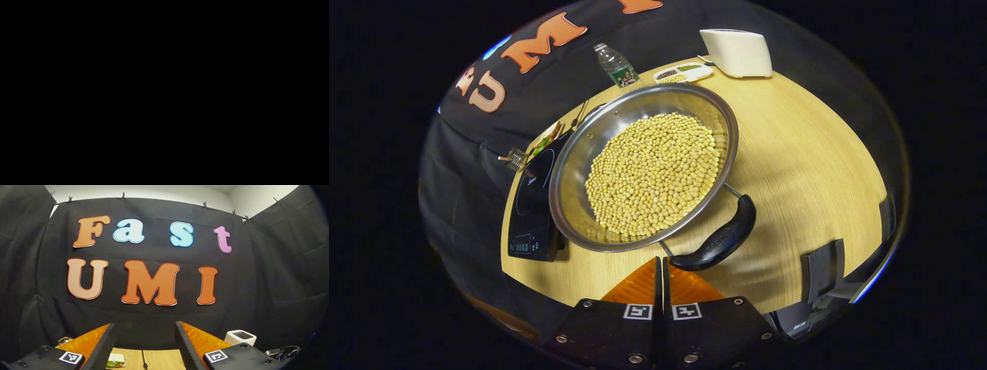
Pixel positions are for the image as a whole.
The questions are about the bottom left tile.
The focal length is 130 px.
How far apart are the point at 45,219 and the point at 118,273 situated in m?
0.851

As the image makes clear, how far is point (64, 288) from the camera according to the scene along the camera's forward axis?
0.638m

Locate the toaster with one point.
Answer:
(241, 337)

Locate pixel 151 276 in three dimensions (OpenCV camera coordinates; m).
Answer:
(-0.080, -0.005, 0.749)

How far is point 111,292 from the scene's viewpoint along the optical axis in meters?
0.696

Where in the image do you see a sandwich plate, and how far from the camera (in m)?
(116, 360), 0.448 m

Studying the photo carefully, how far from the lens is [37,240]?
53.1 cm

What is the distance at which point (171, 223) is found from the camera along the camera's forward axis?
84.1cm

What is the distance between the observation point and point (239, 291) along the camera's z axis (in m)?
0.860

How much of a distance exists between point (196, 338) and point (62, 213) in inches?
48.94

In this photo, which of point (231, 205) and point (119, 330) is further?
point (231, 205)

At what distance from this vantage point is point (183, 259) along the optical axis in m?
0.805

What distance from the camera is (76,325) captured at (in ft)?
2.072

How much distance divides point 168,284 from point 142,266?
200mm

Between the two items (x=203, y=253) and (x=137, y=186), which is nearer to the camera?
(x=203, y=253)

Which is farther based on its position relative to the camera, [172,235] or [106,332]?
[172,235]

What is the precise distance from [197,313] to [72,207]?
1.381 m

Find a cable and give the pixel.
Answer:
[144,364]

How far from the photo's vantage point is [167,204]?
87.9cm

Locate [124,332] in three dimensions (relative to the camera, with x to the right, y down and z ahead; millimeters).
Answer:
(-231, 391, 686)

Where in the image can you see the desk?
(166, 361)
